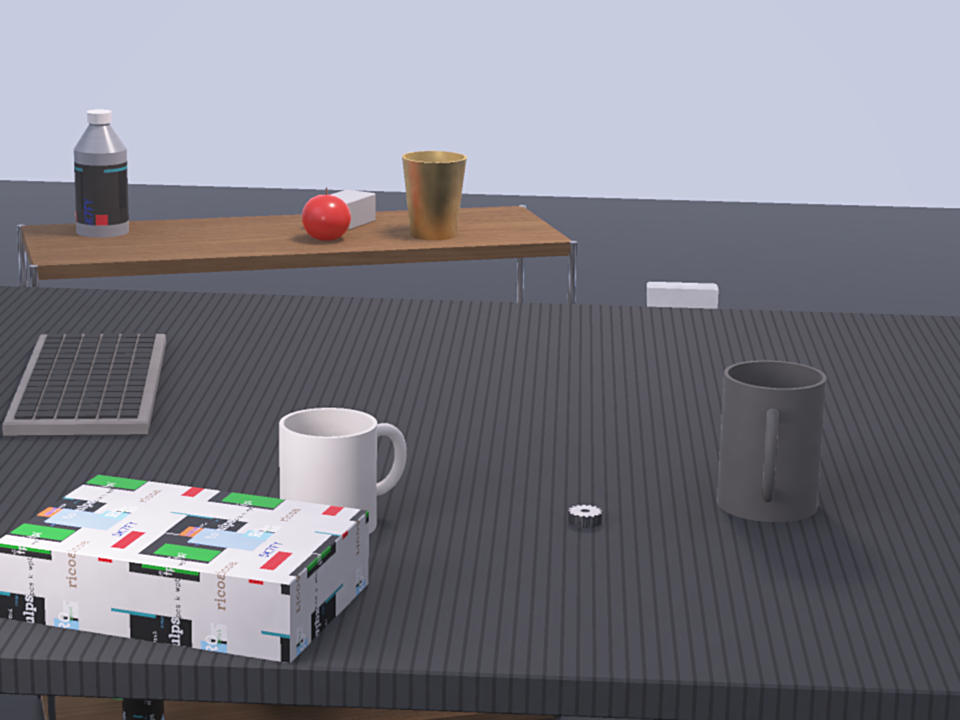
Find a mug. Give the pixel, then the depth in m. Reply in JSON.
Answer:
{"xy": [336, 458], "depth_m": 1.640}

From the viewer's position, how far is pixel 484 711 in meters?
1.434

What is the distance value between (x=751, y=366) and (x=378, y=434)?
12.77 inches

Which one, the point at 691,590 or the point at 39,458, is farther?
the point at 39,458

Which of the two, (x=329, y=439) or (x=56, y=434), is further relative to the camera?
(x=56, y=434)

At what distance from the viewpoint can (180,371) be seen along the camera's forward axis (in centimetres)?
210.5

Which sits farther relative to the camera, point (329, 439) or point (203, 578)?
point (329, 439)

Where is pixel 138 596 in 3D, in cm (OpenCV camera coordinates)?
(-23.9, 16.5, 146.0)

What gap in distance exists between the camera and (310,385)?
2.067m

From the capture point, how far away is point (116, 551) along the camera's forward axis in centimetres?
147.0

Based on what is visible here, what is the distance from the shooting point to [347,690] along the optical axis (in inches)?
56.50

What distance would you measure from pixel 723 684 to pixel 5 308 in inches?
46.22

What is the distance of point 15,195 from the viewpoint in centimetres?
597.7

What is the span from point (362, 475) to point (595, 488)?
0.237 meters

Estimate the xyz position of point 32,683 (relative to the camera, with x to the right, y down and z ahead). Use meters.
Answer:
(-0.310, 0.224, 1.445)

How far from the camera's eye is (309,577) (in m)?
1.454

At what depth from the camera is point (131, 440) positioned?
1892 mm

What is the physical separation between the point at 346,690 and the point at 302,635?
5.1cm
